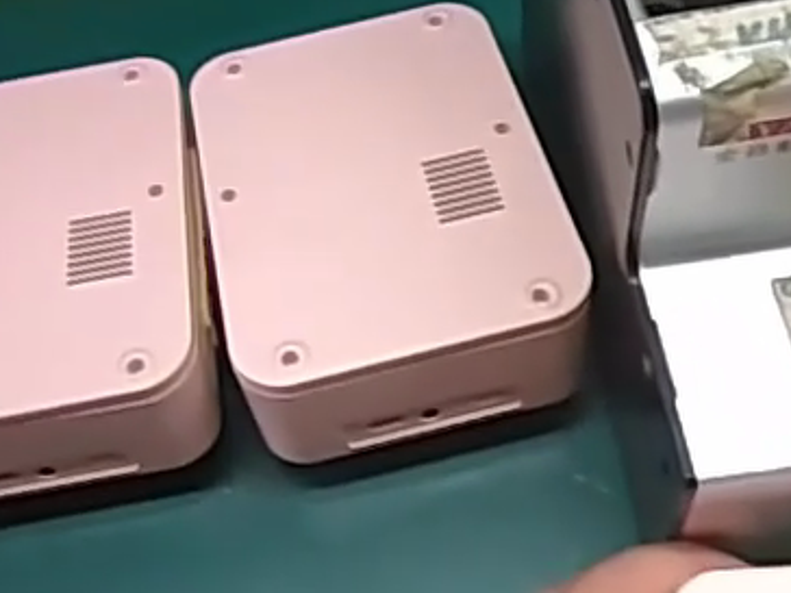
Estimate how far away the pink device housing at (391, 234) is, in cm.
36.0
